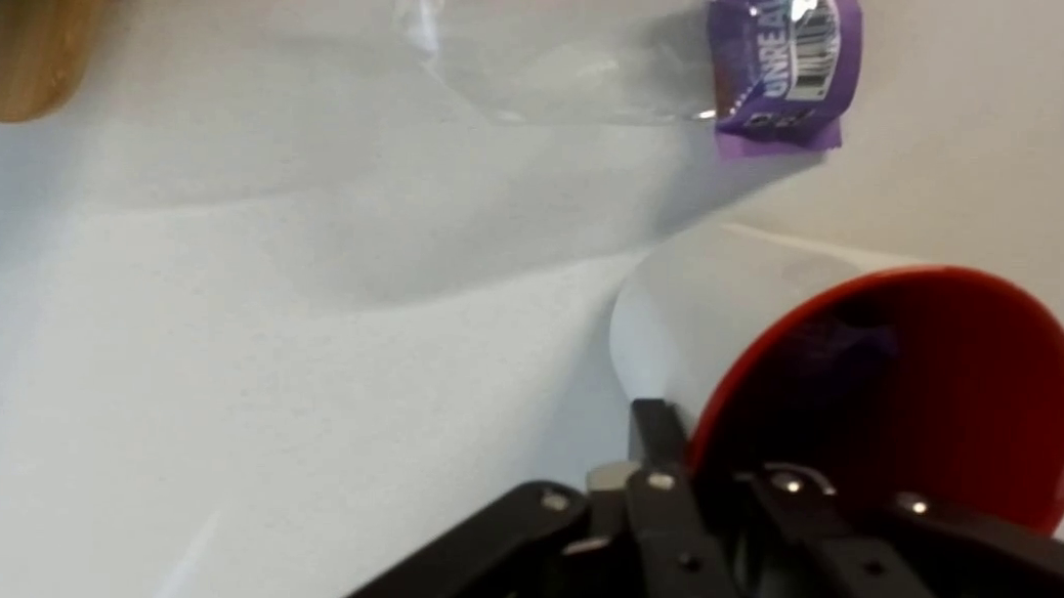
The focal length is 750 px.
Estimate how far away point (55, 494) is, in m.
0.26
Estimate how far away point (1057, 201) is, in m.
0.26
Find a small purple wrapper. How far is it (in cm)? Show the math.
Location: (788, 42)
Edges: (715, 78), (857, 78)
Size in the image = 857 - 715 = 142 px
True size ≈ 4.1 cm
Distance = focal length · true size / size in the image = 750 · 4.1 / 142 = 21.7 cm
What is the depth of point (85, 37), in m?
0.20
